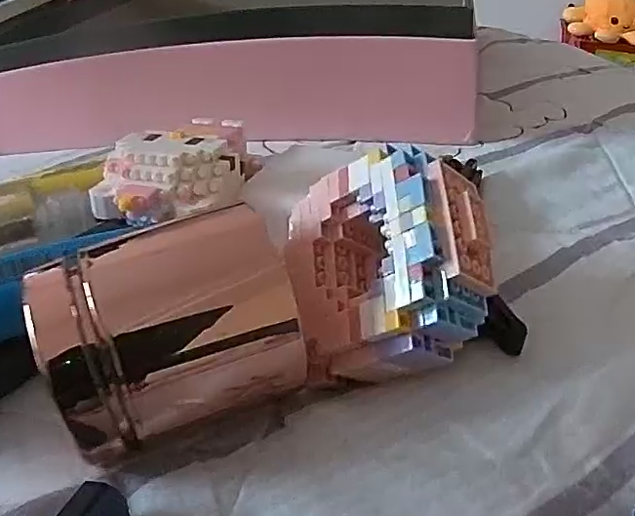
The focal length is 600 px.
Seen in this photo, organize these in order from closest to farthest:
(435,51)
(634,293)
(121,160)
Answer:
(634,293) → (121,160) → (435,51)

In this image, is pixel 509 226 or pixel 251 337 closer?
pixel 251 337

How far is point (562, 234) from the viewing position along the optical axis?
17.8 cm

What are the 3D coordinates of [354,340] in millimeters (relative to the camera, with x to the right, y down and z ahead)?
(7, 17, 120)

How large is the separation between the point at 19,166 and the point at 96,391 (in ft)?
0.701

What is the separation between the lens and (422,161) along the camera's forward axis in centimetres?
12.8

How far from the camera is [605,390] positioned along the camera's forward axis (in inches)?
4.79

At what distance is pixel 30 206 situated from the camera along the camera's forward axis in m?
0.194

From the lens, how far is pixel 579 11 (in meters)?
1.086

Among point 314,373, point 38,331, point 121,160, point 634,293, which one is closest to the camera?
point 38,331

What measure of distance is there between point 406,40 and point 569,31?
1089mm

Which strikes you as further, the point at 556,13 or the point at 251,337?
the point at 556,13

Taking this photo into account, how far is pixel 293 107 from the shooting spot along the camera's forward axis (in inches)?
9.89

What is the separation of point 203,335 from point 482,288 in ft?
0.190

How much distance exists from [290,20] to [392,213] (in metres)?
0.142

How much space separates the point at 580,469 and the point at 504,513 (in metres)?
0.019

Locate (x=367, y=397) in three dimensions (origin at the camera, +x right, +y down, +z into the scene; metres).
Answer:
(0.011, 0.030, 0.128)

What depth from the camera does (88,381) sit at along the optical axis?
10.3 centimetres

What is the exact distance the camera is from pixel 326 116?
0.821ft

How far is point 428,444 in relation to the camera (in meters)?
0.115

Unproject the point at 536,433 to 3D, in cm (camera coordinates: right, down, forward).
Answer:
(4.5, 3.6, 11.4)

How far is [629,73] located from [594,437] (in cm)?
30.3

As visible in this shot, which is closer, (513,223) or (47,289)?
(47,289)
